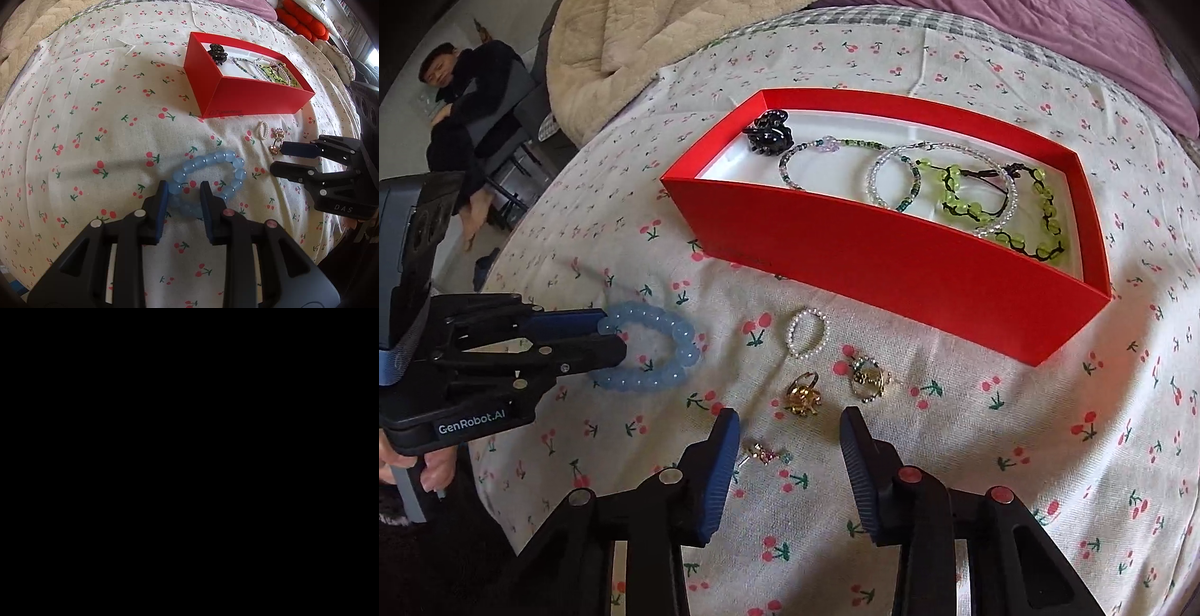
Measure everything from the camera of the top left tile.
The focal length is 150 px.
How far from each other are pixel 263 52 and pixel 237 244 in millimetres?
247

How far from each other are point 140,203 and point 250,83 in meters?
0.139

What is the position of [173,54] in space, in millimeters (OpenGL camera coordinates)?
(-13, 140, -182)

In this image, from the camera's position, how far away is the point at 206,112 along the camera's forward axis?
0.141m

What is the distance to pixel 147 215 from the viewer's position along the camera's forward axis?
75mm

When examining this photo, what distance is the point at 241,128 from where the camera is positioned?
15.3cm

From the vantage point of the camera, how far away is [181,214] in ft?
0.357

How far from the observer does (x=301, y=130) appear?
0.177 meters

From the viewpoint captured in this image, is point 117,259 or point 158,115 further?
point 158,115

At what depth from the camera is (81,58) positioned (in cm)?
15.5

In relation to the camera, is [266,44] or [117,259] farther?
[266,44]

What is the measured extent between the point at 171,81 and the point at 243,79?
0.085 metres

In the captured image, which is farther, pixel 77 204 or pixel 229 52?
pixel 229 52

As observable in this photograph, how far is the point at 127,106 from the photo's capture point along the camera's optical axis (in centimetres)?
12.5

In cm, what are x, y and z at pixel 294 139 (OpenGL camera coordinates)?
(16.4, 1.5, -16.9)

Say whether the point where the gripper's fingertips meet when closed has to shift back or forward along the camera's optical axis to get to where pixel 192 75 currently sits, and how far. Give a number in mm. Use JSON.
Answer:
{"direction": "forward", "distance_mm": 21}

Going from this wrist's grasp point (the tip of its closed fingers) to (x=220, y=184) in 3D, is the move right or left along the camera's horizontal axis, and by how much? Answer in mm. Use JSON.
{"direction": "right", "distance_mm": 34}

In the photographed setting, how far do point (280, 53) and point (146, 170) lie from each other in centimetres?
27.0

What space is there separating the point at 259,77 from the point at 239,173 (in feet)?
0.398

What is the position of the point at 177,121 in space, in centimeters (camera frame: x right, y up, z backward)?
(-0.5, 2.5, -13.0)

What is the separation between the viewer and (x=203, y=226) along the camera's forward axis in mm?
108

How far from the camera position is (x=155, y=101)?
132mm

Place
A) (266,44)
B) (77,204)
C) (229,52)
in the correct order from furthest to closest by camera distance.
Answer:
(266,44)
(229,52)
(77,204)

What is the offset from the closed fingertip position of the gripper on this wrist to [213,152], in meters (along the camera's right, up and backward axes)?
(0.029, 0.032, -0.003)

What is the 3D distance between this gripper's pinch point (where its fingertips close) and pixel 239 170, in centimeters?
5.8

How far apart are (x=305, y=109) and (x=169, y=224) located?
28.7 centimetres

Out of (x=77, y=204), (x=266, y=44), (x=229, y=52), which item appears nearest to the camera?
(x=77, y=204)
